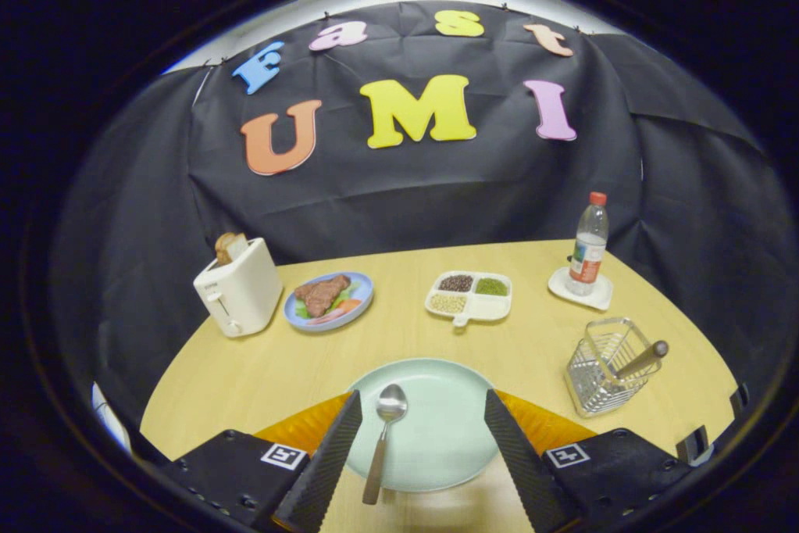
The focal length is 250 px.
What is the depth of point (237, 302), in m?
0.358
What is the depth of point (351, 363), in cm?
35.3
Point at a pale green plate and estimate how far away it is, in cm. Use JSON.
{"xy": [442, 446], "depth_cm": 22.1}
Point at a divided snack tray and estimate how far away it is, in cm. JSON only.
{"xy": [483, 307], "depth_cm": 44.2}
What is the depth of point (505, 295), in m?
0.470
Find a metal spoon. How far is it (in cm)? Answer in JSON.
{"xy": [394, 405], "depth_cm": 27.1}
